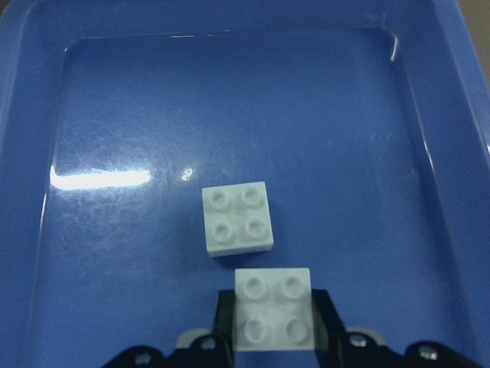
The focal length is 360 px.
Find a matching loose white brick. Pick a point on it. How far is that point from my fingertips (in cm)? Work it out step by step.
Where the fingertips would meet: pixel (272, 312), depth ≈ 16.0 cm
Matching loose white brick: pixel (237, 218), depth ≈ 17.2 cm
Ahead = object depth - fingertip depth = 17.2 - 16.0 = 1.2 cm
Right of the fingertips ≈ -1.6 cm
Down from the fingertips ≈ -4.1 cm
Total distance = √(ahead² + right² + down²) = √(1.2² + (-1.6)² + (-4.1)²) = 4.6 cm
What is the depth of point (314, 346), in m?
0.141
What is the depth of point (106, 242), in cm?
18.7
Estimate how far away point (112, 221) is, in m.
0.191
